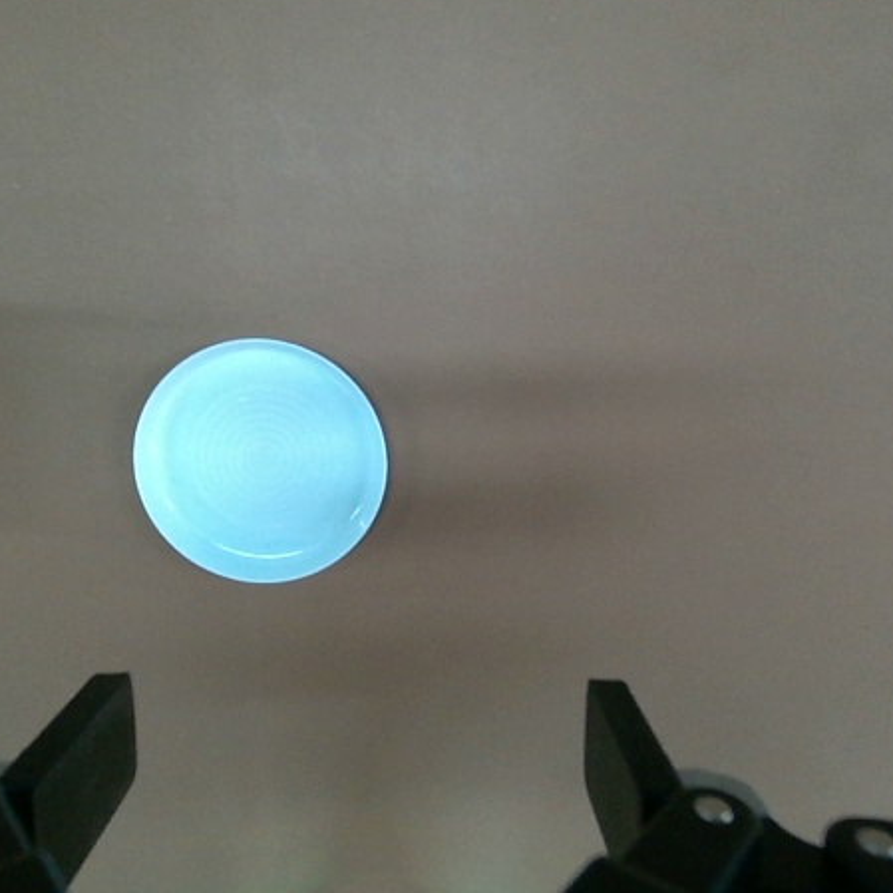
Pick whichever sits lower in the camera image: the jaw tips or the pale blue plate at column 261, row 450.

The jaw tips

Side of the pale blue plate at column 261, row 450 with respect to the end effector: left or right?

Left

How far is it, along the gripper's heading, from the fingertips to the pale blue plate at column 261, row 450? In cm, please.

~41.3 centimeters

